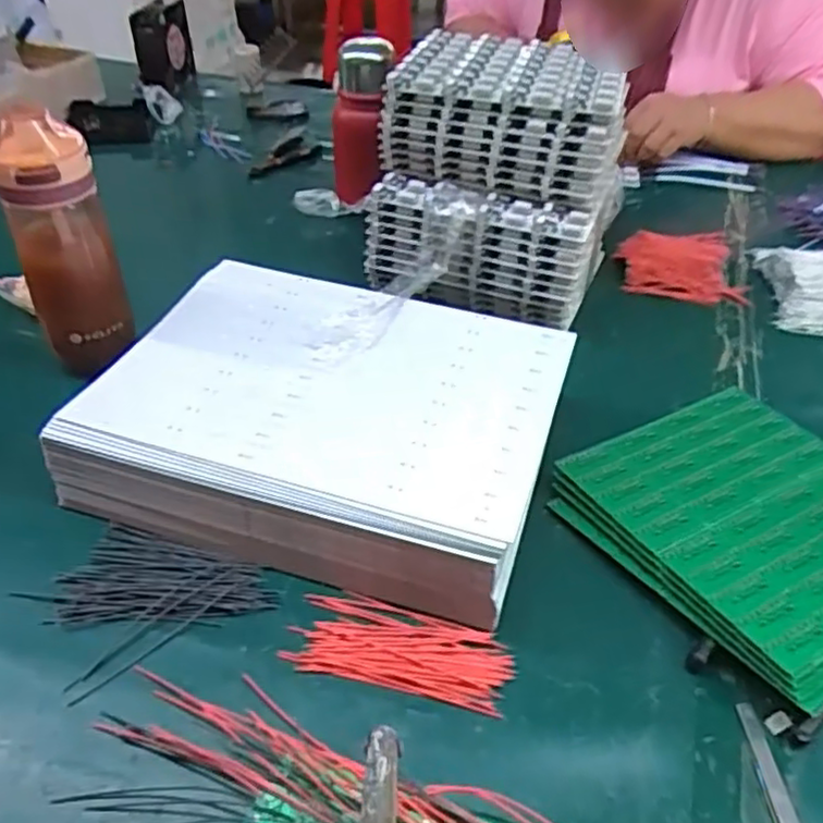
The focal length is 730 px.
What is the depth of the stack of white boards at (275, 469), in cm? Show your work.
Edges: (46, 422), (518, 550)
Real span ~ 37.6 cm
Span in the image = sqrt((518 - 46)**2 + (550 - 422)**2) = 489 px
Depth = focal length * real span / span in the image = 730 * 37.6 / 489 = 56.1 cm
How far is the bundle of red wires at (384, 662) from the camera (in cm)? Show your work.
Edges: (290, 627), (512, 680)
Real span ~ 14.2 cm
Span in the image = sqrt((512 - 290)**2 + (680 - 627)**2) = 228 px
Depth = focal length * real span / span in the image = 730 * 14.2 / 228 = 45.5 cm
